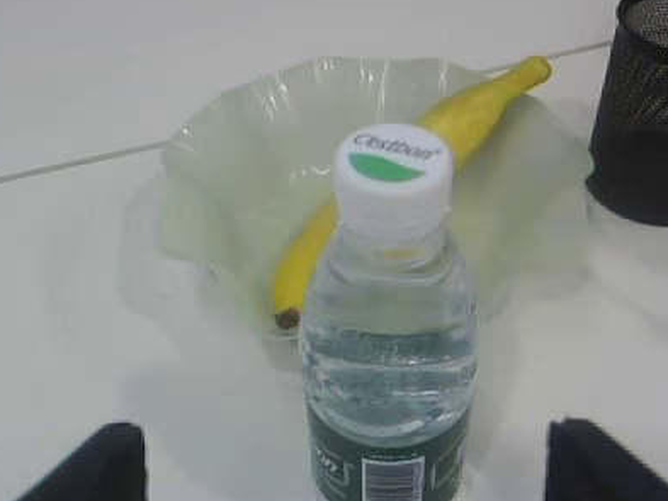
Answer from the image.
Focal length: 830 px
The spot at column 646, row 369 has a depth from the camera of 388 mm.
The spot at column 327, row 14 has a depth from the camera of 638 mm.
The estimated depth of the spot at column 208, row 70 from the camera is 587 mm.
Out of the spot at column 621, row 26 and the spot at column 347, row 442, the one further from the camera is the spot at column 621, row 26.
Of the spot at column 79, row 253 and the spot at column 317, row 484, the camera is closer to the spot at column 317, row 484.
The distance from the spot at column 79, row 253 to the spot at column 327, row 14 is 290 mm.
